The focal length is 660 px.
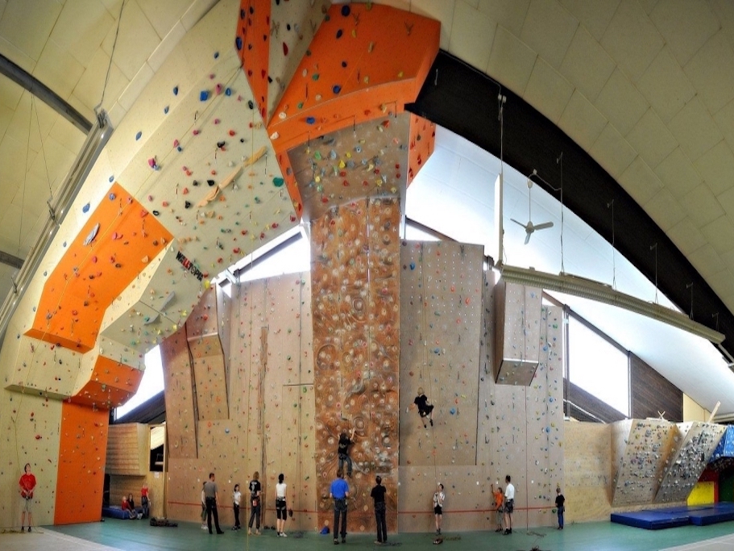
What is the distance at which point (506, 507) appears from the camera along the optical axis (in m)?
12.3

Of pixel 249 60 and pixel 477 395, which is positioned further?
pixel 477 395

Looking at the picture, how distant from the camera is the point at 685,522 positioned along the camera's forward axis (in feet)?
43.5

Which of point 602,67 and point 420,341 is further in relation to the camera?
point 420,341

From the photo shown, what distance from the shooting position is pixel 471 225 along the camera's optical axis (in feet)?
50.9

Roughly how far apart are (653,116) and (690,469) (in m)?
11.3

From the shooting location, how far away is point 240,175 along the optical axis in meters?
9.55

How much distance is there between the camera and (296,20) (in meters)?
8.89

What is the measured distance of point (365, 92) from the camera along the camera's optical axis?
909cm

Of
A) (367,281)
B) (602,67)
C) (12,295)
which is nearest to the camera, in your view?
(602,67)

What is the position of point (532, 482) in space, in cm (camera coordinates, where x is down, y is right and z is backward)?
(416, 333, -1329)

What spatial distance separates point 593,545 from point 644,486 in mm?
5741

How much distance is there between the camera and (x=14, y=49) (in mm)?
8294

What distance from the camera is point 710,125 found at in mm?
7698

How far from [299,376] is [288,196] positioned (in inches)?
164

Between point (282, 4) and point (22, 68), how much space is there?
3.50 meters

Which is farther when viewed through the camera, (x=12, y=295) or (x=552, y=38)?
(x=12, y=295)

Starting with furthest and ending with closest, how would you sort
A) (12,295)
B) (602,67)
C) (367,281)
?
(367,281) → (12,295) → (602,67)

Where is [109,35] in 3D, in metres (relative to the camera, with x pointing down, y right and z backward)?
(-3.05, -3.28, -8.37)

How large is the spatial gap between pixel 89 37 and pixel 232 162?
235 centimetres

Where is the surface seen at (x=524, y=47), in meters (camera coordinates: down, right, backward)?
(-2.86, 1.97, -8.28)

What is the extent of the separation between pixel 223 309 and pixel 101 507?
454 cm

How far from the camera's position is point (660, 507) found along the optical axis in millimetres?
15708
